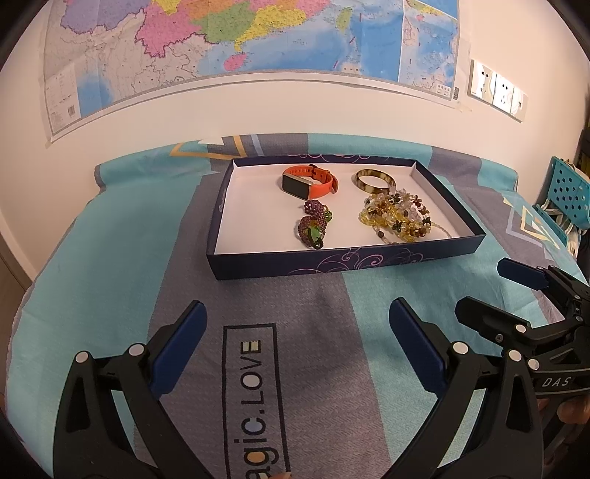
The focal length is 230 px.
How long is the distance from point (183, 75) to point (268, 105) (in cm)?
16.0

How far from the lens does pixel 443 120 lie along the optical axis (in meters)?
0.345

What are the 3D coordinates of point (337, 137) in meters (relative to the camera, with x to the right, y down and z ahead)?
(0.070, -0.170, 0.358)

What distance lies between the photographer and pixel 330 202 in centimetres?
27.4

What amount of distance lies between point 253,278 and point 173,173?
28.5 centimetres

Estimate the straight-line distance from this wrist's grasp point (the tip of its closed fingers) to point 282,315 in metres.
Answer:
0.045

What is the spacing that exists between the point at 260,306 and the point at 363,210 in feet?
0.547

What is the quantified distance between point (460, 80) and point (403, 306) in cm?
48.3

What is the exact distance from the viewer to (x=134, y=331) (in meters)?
0.141

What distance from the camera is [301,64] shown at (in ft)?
0.924

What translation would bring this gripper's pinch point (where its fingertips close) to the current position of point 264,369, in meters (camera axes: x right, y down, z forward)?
(-0.022, 0.055, 0.003)

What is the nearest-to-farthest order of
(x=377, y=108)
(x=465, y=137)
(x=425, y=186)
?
(x=425, y=186) → (x=377, y=108) → (x=465, y=137)

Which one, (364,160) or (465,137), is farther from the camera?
(465,137)

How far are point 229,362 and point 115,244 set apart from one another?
0.207 metres

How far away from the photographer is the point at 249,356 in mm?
140

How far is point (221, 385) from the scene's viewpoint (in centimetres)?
12.1

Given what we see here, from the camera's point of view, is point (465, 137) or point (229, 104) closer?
point (229, 104)

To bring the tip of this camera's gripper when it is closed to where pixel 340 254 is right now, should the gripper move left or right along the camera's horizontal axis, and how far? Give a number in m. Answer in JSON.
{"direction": "right", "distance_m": 0.036}

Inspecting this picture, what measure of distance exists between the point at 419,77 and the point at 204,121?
394 millimetres

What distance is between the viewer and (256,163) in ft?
1.013

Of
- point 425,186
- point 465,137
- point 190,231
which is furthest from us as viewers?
point 465,137

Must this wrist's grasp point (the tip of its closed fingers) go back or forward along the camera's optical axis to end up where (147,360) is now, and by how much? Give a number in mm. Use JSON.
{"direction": "back", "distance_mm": 73}

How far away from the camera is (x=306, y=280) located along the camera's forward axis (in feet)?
0.629

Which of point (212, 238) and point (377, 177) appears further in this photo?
point (377, 177)

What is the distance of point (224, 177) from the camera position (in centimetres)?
25.9

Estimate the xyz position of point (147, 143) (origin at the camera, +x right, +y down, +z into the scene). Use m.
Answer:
(-0.282, -0.177, 0.332)

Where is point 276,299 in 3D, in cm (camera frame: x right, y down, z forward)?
(-1.6, 5.0, 17.8)
